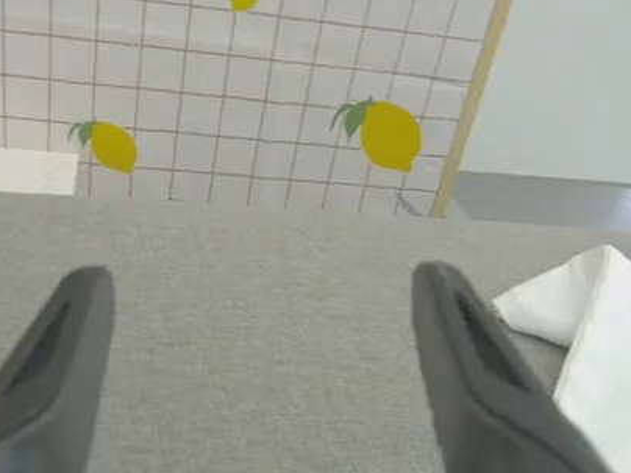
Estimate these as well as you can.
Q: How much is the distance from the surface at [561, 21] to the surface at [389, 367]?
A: About 94.1 cm.
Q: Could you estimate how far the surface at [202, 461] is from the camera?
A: About 25.0 cm.
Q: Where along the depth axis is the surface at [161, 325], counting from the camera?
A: About 30.8 cm.
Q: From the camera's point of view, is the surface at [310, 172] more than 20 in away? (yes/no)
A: Yes.
